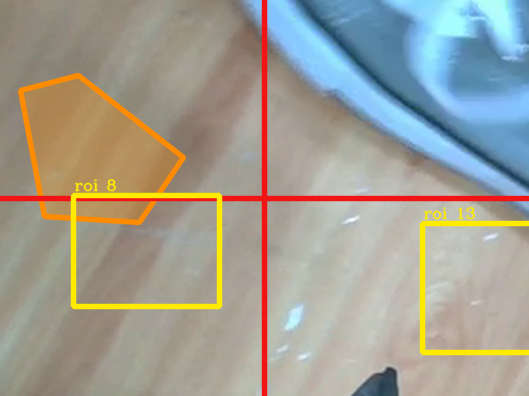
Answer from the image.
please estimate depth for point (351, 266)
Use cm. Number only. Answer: 28.2
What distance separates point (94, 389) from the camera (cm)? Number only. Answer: 26.0
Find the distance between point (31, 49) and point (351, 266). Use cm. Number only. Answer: 11.5
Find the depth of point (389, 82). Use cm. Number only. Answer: 26.1
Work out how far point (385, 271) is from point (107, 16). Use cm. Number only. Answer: 11.7
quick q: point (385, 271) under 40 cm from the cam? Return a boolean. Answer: true
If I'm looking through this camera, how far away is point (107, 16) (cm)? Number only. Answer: 27.0
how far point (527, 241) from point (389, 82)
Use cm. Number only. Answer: 8.8
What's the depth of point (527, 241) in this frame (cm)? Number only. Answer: 30.0
